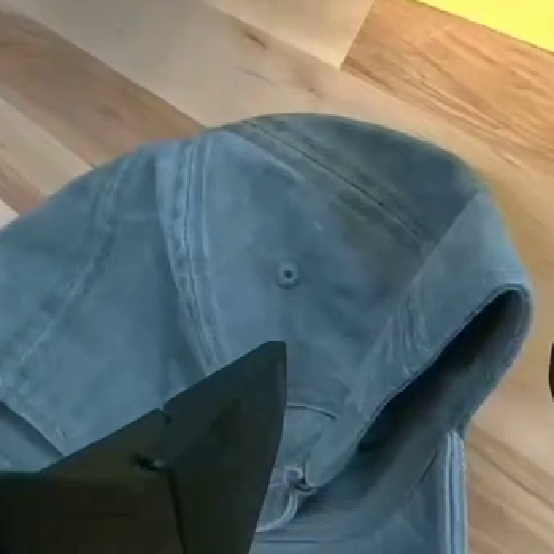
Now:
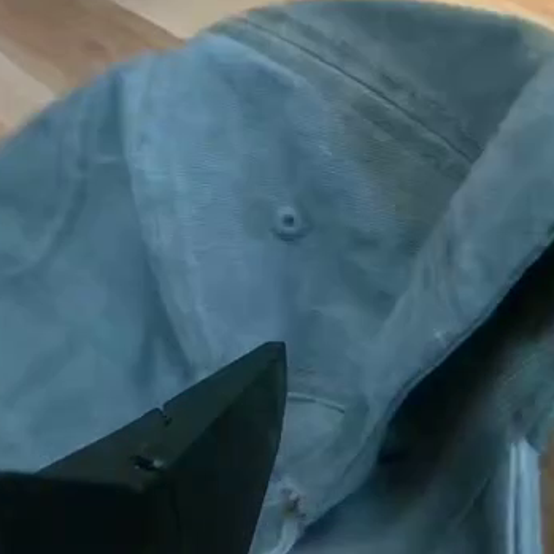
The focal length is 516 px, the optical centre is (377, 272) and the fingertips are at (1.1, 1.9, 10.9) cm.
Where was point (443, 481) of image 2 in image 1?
[403, 460]
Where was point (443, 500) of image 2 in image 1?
[404, 472]
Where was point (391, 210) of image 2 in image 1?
[365, 270]
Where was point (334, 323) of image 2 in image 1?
[322, 350]
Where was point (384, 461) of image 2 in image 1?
[361, 450]
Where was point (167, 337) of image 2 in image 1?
[183, 358]
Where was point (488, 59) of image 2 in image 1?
[434, 174]
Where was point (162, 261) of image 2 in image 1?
[193, 307]
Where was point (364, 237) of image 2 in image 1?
[345, 289]
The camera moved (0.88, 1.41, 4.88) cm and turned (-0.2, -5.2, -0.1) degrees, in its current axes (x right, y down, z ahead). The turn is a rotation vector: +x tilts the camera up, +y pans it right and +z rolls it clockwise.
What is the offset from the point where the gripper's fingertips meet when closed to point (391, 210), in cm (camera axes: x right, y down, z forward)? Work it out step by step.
Match in image 1: (365, 270)
Lens distortion: small
Corrected for the turn = (365, 270) rotated by (0.2, 5.2, 0.1) degrees = (412, 268)
Shift in y = 268 − 210 = 58 px
Pixels from centre = 268 − 272 = -4 px
Depth = (focal length × move down − pixels from centre × move ahead) ÷ shift = (516 × 1.41 − (-4) × 4.88) ÷ 58 = (727.56 − (-19.52)) ÷ 58 = 747.08 ÷ 58 = 12.9 cm
Right of the camera = (x − centre x) × depth ÷ focal length = (391 − 377) × 12.9 ÷ 516 = 0.3 cm
Down from the camera = (y − centre y) × depth ÷ focal length = (210 − 272) × 12.9 ÷ 516 = -1.6 cm
Offset = (right, down, depth) − fingertips = (0.3, -1.6, 12.9) − (1.1, 1.9, 10.9) = (-0.8, -3.5, 2.0) cm
If I closed now, would that point be between the fingertips? no
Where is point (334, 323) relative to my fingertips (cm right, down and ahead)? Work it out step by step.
Match in image 1: (322, 350)
Lens distortion: small
Corrected for the turn = (322, 350) rotated by (0.2, 5.2, 0.1) degrees = (369, 348)
Shift in x = 369 − 334 = 35 px
Pixels from centre = 369 − 377 = -8 px
Depth = (focal length × move right − pixels from centre × move ahead) ÷ shift = (516 × 0.88 − (-8) × 4.88) ÷ 35 = (454.08 − (-39.04)) ÷ 35 = 493.12 ÷ 35 = 14.1 cm
Right of the camera = (x − centre x) × depth ÷ focal length = (334 − 377) × 14.1 ÷ 516 = -1.2 cm
Down from the camera = (y − centre y) × depth ÷ focal length = (323 − 272) × 14.1 ÷ 516 = 1.4 cm
Offset = (right, down, depth) − fingertips = (-1.2, 1.4, 14.1) − (1.1, 1.9, 10.9) = (-2.3, -0.5, 3.2) cm
If I closed now, would that point be between the fingertips? no
